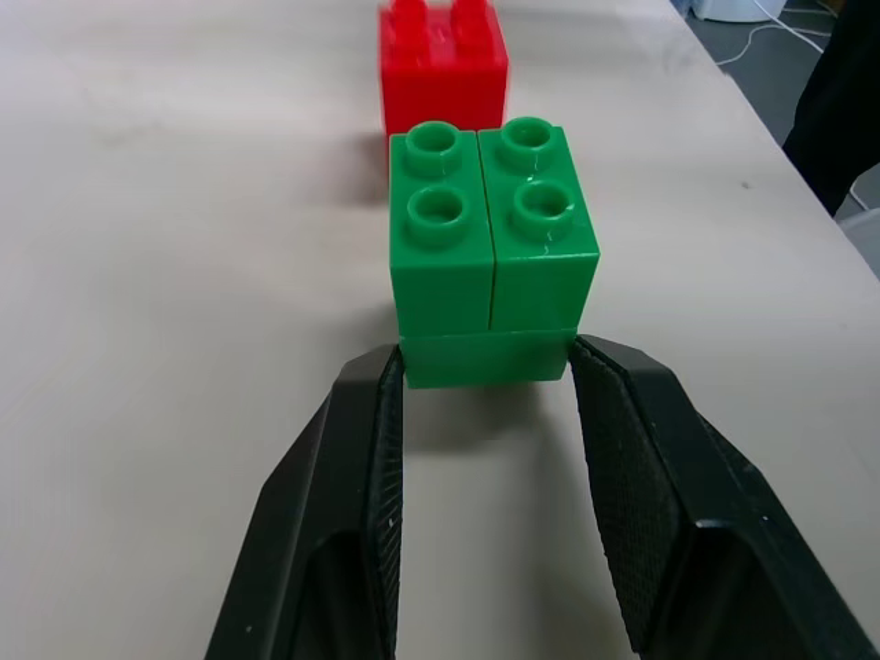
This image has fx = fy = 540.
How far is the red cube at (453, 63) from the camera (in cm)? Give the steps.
Actual size ~ 3.0 cm
Endpoints: (379, 69), (508, 59)
Size in the image = sqrt((508 - 379)**2 + (69 - 59)**2) = 129 px
Depth = focal length * actual size / size in the image = 540 * 3.0 / 129 = 12.6 cm
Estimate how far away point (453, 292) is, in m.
0.09
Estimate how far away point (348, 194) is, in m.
0.15
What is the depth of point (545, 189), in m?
0.09
